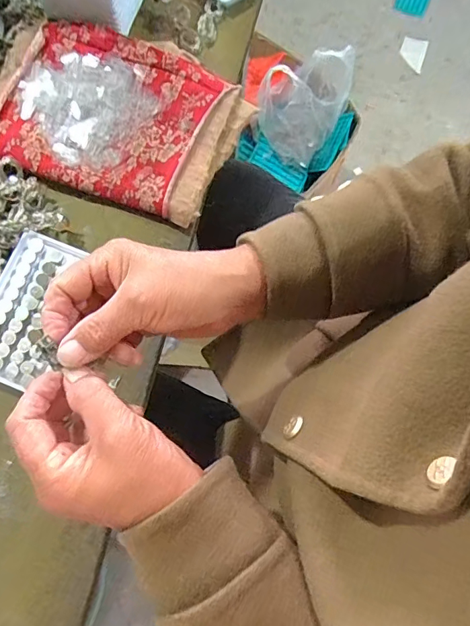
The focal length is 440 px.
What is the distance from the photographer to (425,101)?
1325mm

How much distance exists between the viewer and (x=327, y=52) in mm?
758

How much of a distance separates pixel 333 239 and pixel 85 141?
0.883ft

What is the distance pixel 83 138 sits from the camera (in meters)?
0.411

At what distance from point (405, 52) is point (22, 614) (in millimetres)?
1559

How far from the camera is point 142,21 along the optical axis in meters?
0.463

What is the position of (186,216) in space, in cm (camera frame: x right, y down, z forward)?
(-4.5, -8.7, 40.0)

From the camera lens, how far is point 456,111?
1342 millimetres

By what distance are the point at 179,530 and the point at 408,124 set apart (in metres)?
1.355

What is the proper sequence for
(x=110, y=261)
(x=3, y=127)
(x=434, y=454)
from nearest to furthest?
(x=434, y=454)
(x=110, y=261)
(x=3, y=127)

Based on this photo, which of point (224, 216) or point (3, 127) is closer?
point (3, 127)

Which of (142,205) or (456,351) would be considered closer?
(456,351)

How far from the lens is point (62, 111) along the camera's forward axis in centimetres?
41.2

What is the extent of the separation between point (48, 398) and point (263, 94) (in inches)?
29.35

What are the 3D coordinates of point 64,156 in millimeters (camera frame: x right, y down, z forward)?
(-161, -147, 407)

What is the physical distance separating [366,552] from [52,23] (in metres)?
0.520

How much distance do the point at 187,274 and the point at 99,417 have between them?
0.312 feet

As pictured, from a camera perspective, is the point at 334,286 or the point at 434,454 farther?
the point at 334,286

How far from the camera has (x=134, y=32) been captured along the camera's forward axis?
46.8 centimetres

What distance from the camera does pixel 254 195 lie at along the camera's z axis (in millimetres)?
500

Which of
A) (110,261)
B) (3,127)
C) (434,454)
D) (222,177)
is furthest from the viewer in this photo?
(222,177)

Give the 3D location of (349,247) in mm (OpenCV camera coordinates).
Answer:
(71, -41, 280)

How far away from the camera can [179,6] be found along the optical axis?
45.1 cm
